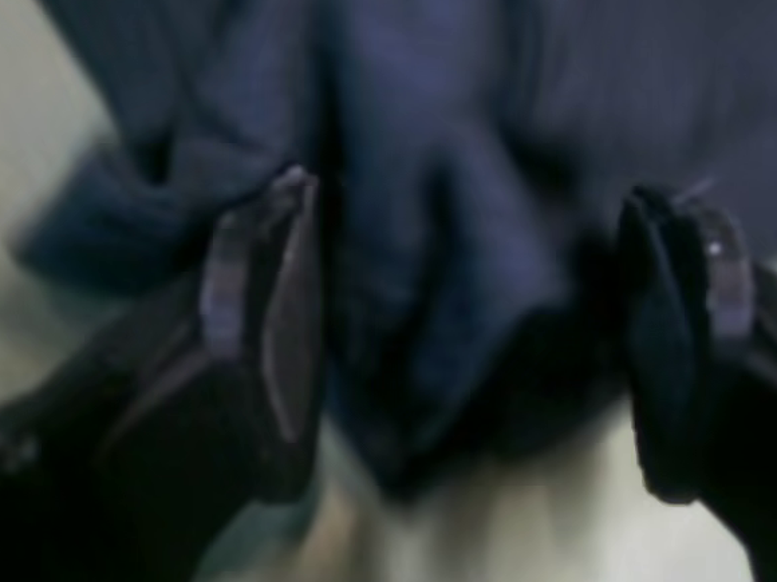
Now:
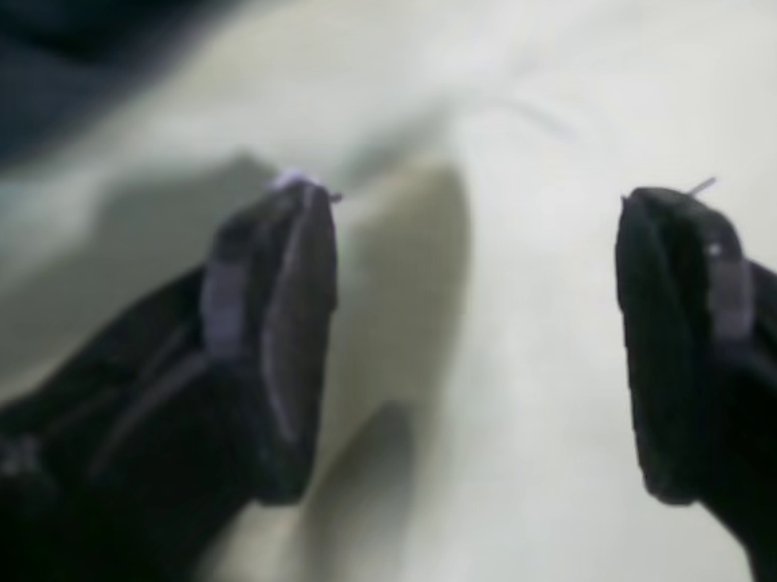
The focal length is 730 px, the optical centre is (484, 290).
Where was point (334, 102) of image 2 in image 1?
hidden
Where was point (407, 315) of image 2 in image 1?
out of view
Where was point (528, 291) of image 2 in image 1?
out of view
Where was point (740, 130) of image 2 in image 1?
out of view
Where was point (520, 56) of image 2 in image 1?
out of view
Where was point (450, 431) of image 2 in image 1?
out of view
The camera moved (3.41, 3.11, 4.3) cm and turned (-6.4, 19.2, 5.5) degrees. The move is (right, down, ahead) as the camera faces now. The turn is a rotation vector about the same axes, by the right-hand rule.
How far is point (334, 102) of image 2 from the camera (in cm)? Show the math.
In image 1: hidden, so can't triangulate
Estimated depth ≈ 13.6 cm
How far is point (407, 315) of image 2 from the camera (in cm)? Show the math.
In image 1: out of view, so can't triangulate
Estimated depth ≈ 14.9 cm
